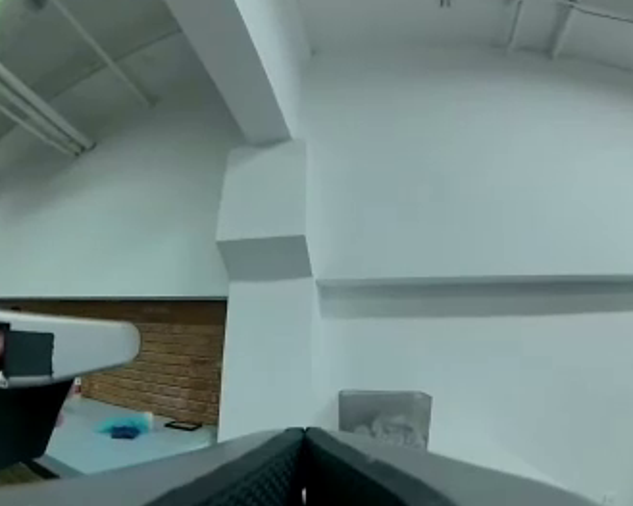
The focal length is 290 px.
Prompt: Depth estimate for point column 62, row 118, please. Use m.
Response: The range from the camera to point column 62, row 118 is 1.814 metres.

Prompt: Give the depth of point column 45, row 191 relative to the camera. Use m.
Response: Seen from the camera, point column 45, row 191 lies at a depth of 2.067 metres.

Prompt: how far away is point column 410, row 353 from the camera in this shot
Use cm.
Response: The camera is separated from point column 410, row 353 by 119.4 centimetres.

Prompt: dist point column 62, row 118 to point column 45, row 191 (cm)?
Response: Between point column 62, row 118 and point column 45, row 191, the distance is 72.5 centimetres.

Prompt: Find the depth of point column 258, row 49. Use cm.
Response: Point column 258, row 49 sits 92.5 centimetres from the camera.

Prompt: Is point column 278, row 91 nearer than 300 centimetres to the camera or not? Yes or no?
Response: Yes.

